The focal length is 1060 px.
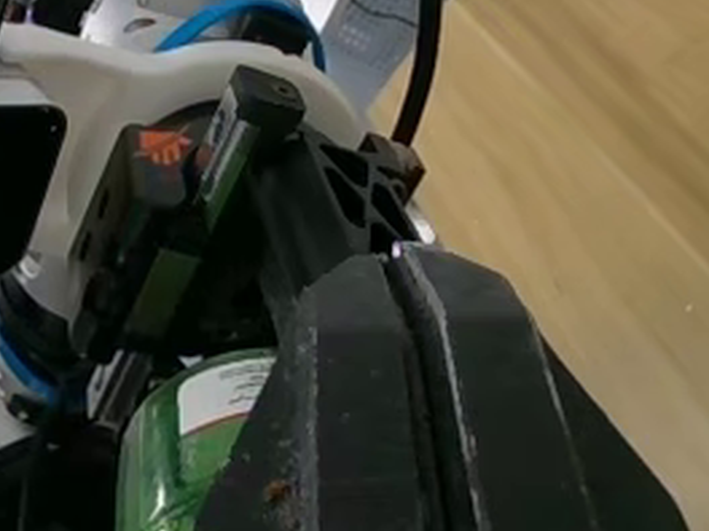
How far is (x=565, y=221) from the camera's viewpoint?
50.1 cm

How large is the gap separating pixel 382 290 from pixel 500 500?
21 mm

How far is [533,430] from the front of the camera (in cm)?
7.0

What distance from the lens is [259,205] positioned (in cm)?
18.1

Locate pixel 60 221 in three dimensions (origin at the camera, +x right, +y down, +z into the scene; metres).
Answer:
(-0.059, -0.009, 0.207)

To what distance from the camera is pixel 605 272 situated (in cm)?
46.6

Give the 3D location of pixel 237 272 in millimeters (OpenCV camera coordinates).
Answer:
(-22, 1, 194)

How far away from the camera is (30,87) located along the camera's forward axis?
0.621 feet

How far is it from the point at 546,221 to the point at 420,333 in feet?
1.458

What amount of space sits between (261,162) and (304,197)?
0.015 m

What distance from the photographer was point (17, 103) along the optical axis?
7.22 inches

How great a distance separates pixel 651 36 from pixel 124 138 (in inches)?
14.55

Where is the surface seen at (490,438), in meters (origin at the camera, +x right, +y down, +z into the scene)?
(0.009, 0.011, 0.068)

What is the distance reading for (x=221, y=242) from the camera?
0.623ft

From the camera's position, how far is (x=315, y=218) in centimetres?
16.8

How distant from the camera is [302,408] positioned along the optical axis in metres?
0.071

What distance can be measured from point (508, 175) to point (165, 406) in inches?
16.45
